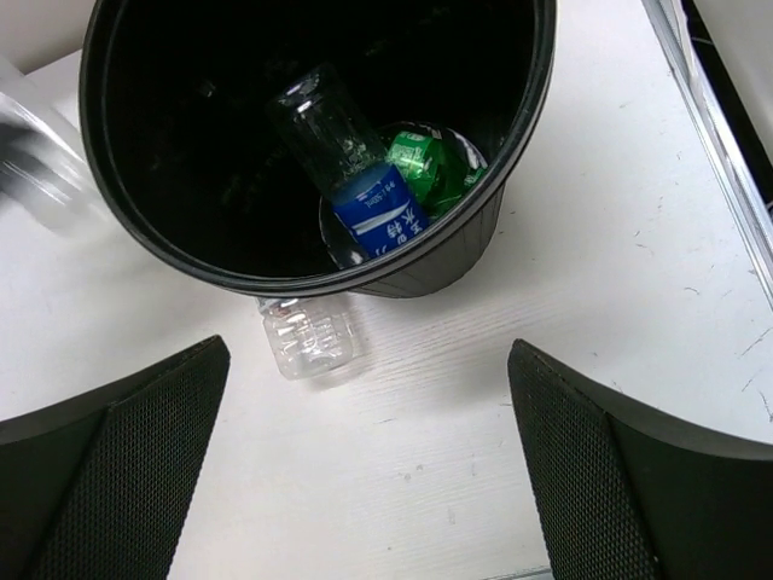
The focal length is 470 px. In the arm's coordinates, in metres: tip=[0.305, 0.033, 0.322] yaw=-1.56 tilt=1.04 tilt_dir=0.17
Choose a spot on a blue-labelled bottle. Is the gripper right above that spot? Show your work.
Blue-labelled bottle: pixel (377, 209)
Going straight down, the gripper lands at: (462, 358)
Error right in the picture: about -0.058 m
Error up in the picture: about 0.118 m
Picture right, in the arm's axes = (cos(yaw), sin(yaw)) = (cos(-1.56), sin(-1.56)) = (0.011, -1.000)
Picture up, in the arm's axes = (-sin(yaw), cos(yaw)) = (1.000, 0.011)
Move = error right * picture right + error up * picture up = -0.058 * (0.011, -1.000) + 0.118 * (1.000, 0.011) = (0.117, 0.059) m
New position = tip + move = (0.305, 0.033) + (0.117, 0.059) = (0.422, 0.092) m
Length of the move = sqrt(0.117^2 + 0.059^2) = 0.131 m
Lined up (within 0.02 m)? 0.131 >= 0.02, so no
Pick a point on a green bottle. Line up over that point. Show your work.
Green bottle: pixel (431, 164)
Going straight down, the gripper lands at: (462, 358)
Error right in the picture: about -0.019 m
Error up in the picture: about 0.169 m
Picture right, in the arm's axes = (cos(yaw), sin(yaw)) = (cos(-1.56), sin(-1.56)) = (0.011, -1.000)
Picture up, in the arm's axes = (-sin(yaw), cos(yaw)) = (1.000, 0.011)
Move = error right * picture right + error up * picture up = -0.019 * (0.011, -1.000) + 0.169 * (1.000, 0.011) = (0.169, 0.021) m
New position = tip + move = (0.305, 0.033) + (0.169, 0.021) = (0.474, 0.054) m
Length of the move = sqrt(0.169^2 + 0.021^2) = 0.170 m
Lined up before the move (within 0.02 m)? 0.170 >= 0.02, so no
